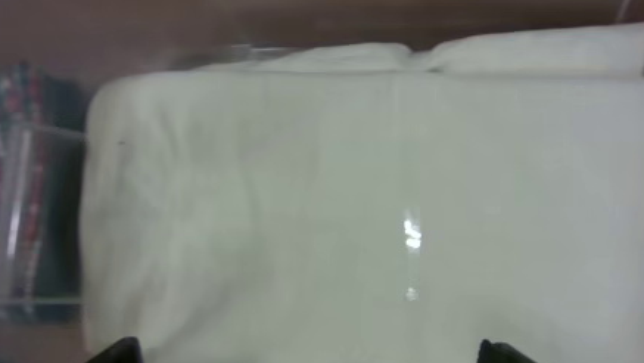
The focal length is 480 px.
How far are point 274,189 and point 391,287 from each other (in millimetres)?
73

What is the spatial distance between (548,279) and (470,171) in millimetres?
56

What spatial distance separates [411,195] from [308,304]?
0.233 feet

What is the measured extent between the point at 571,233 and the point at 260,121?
0.152 meters

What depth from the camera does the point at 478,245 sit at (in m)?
0.210

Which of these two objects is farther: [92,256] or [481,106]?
[92,256]

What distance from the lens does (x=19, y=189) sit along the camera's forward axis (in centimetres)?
22.5

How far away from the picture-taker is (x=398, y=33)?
10.95 inches

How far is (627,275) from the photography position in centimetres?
19.2

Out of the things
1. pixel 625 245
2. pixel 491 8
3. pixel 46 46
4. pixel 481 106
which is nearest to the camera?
pixel 625 245

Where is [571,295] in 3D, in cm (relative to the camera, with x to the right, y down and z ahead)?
(10.4, 4.8, 19.8)

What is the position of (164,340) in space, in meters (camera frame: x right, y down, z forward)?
(-0.080, 0.081, 0.242)

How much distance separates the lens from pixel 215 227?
241mm

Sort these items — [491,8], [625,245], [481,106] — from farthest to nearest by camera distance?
[491,8]
[481,106]
[625,245]

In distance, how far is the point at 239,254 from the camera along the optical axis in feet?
0.776

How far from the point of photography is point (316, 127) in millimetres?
237

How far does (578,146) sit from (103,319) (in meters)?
0.244

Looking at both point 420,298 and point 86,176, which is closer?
point 420,298

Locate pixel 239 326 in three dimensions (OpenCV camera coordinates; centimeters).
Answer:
(-4.0, 7.1, 23.4)

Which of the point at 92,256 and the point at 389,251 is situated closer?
the point at 389,251

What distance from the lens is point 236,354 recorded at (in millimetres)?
235

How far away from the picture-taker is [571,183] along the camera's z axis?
201 millimetres

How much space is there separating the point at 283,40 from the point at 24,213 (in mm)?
174
